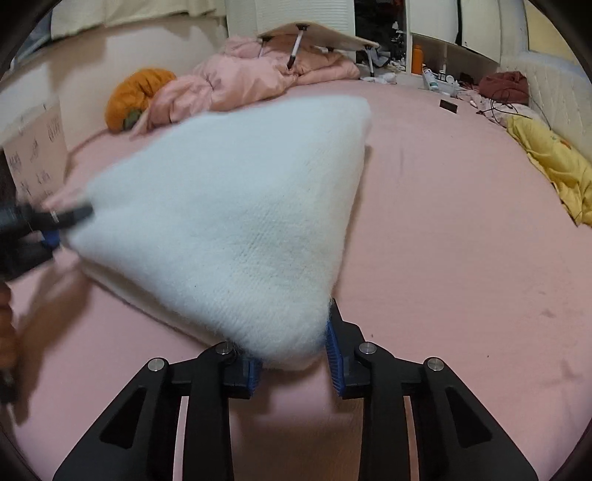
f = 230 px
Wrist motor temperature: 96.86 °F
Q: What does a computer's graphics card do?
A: It produces the images that are shown on the screen.
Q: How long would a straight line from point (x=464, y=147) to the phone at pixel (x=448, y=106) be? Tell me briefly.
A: Straight-line distance, point (x=464, y=147) to the phone at pixel (x=448, y=106): 474 mm.
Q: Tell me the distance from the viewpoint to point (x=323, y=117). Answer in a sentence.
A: The camera is separated from point (x=323, y=117) by 165 mm.
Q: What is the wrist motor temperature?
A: 96.86 °F
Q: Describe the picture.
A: A gripper with black jaws is at a folded, fluffy white cloth on a pink bed, with a second gripper at the left and bedding, a small folding table and other clutter behind.
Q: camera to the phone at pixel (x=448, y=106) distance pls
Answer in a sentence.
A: The phone at pixel (x=448, y=106) is at a depth of 558 mm.
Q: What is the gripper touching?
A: A folded white cloth
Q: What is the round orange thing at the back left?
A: It looks like a stuffed toy or cushion shaped like a pumpkin.
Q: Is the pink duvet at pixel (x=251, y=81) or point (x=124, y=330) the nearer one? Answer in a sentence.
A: The pink duvet at pixel (x=251, y=81) and point (x=124, y=330) differ in depth, and the closer of them is point (x=124, y=330).
